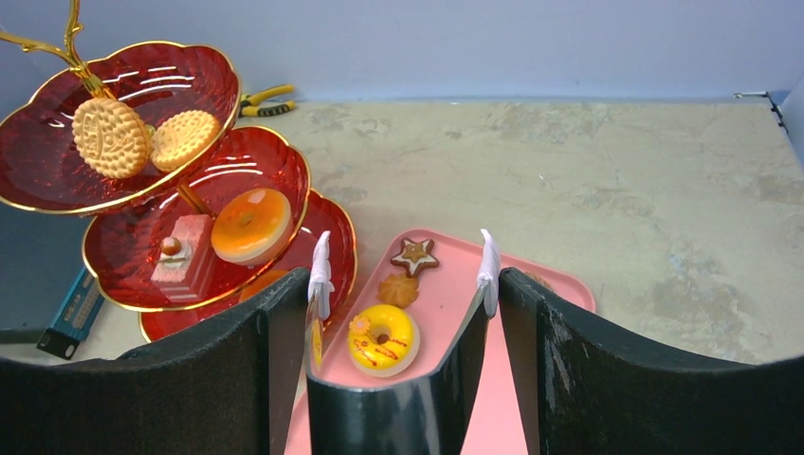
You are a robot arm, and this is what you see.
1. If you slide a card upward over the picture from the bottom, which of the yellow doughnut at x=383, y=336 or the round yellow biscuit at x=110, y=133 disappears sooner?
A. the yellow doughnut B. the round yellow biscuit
A.
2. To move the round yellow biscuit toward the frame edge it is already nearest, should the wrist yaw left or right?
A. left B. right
B.
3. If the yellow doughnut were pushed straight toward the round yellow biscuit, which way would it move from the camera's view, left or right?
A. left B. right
A.
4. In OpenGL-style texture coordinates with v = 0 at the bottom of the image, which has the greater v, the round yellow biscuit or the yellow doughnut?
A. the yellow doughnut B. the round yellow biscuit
B.
